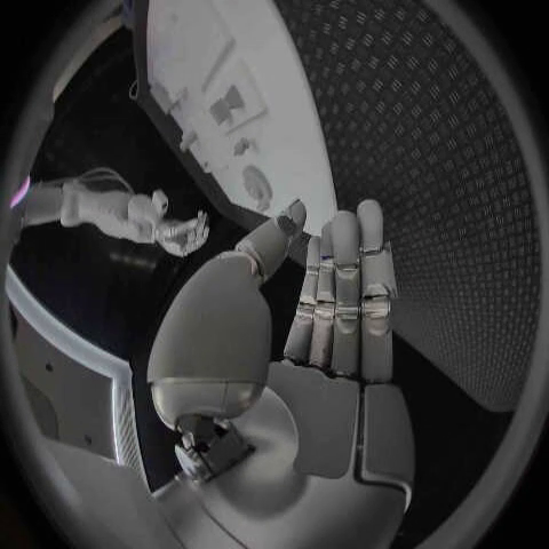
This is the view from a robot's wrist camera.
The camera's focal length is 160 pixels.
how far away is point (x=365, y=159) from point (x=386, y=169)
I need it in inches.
About 0.7 in.
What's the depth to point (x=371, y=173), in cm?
The depth is 11.1 cm.
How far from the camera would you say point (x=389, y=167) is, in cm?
That's 9.3 cm.
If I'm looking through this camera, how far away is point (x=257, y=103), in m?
The camera is 0.117 m from point (x=257, y=103).
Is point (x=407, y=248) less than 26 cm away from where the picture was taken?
Yes.
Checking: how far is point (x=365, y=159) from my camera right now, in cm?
Roughly 10.5 cm from the viewpoint.
